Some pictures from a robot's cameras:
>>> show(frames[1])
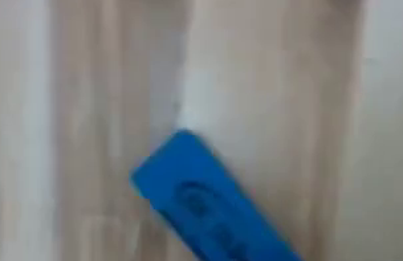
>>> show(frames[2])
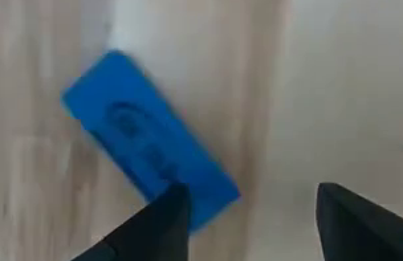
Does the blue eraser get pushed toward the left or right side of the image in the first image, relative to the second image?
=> Right.
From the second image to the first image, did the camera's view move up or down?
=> Up.
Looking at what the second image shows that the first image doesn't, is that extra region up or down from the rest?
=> Down.
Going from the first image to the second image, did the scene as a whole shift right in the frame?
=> No.
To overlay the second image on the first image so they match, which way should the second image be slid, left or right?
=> Right.
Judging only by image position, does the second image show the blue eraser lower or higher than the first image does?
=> Higher.
